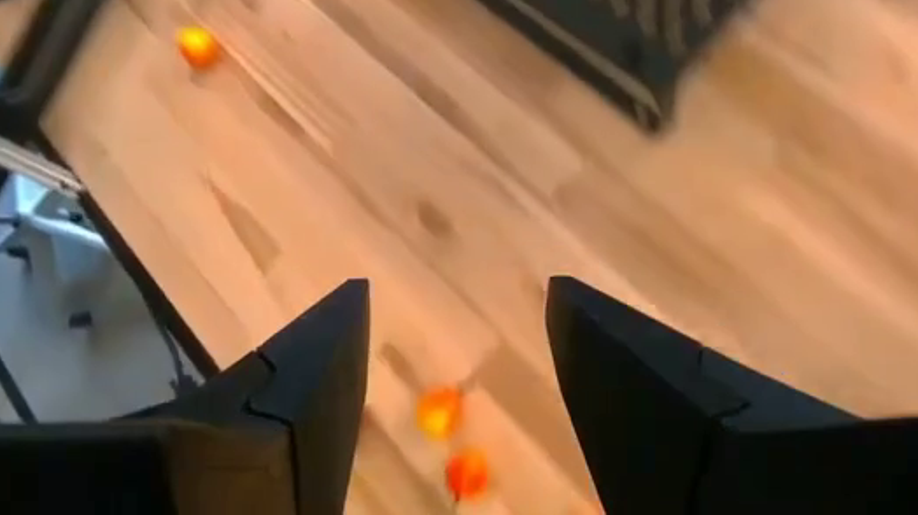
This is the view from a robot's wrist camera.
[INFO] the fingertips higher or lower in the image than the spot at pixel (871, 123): lower
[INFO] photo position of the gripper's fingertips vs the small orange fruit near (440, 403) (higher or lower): higher
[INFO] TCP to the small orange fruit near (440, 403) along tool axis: 245 millimetres
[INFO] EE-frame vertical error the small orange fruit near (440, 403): 233 millimetres down
